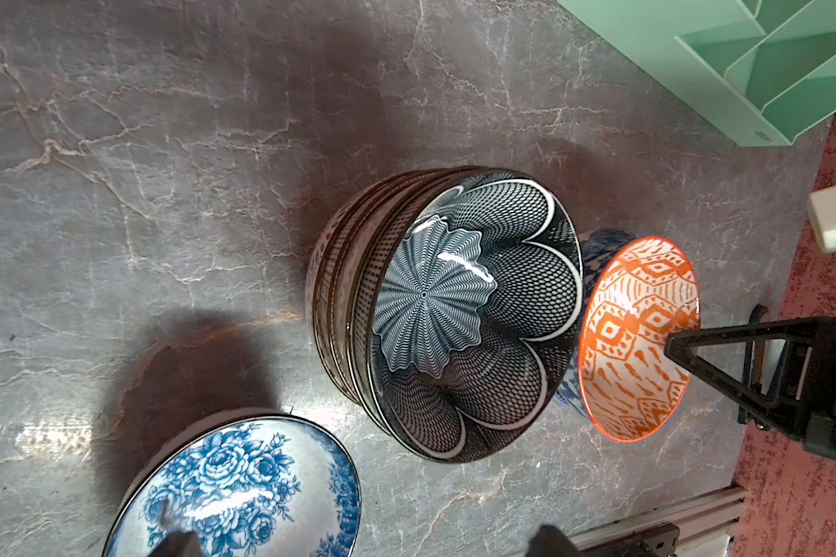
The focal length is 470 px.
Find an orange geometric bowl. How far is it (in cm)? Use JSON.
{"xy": [641, 305], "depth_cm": 31.8}
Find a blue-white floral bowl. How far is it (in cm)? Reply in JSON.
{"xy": [258, 484], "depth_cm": 25.7}
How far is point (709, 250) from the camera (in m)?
0.49
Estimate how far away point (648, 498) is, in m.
0.53
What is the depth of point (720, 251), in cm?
51.0
